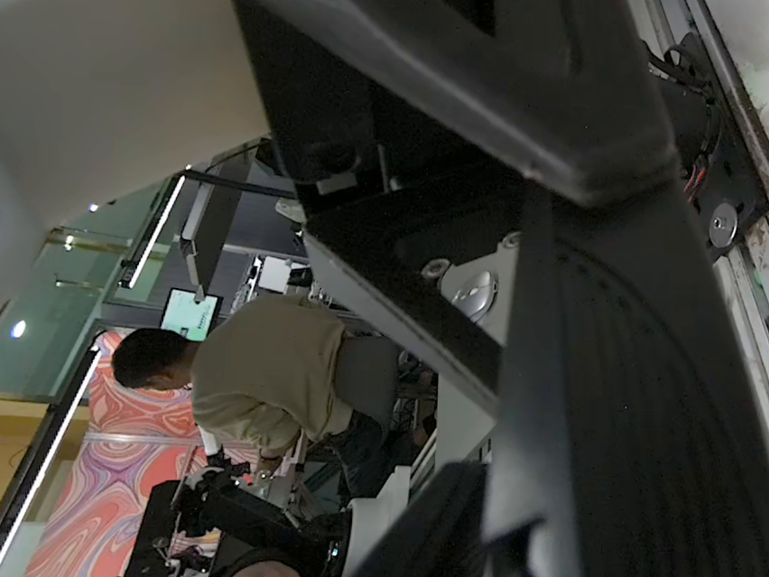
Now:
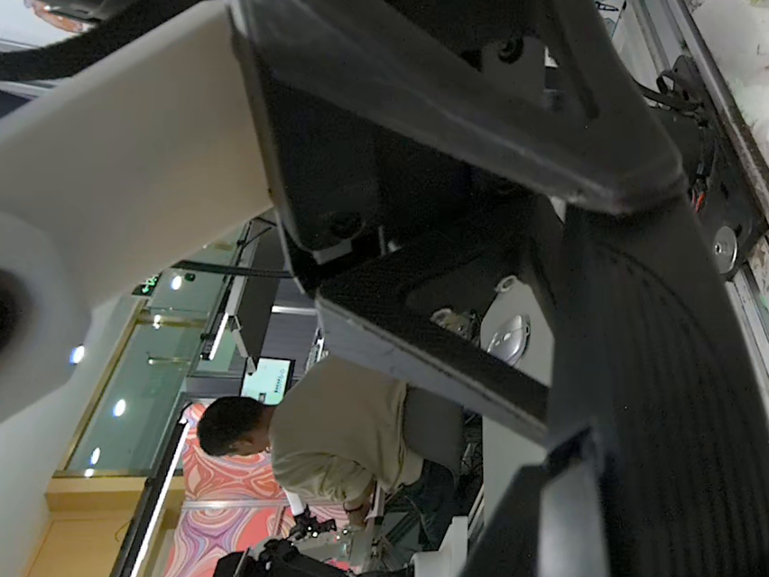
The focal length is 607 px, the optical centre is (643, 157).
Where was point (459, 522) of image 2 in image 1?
[402, 472]
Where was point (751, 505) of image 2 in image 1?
on the gripper
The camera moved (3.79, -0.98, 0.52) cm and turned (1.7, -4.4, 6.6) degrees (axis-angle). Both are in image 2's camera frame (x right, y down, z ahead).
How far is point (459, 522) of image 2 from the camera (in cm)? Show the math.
Match in image 1: (402, 472)
Lens distortion: small, but non-square pixels can throw off triangulation
Depth ≈ 87.9 cm
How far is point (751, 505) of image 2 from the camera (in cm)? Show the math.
Match in image 1: it moves with the camera, so can't triangulate
Depth ≈ 6.7 cm
